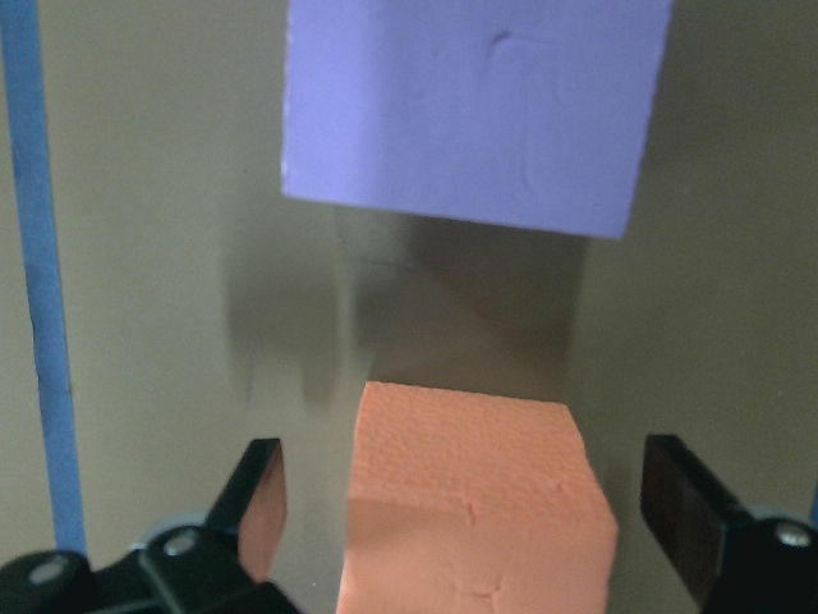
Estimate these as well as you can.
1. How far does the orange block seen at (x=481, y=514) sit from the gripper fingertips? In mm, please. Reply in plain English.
The Euclidean distance from the gripper fingertips to the orange block seen at (x=481, y=514) is 36 millimeters.
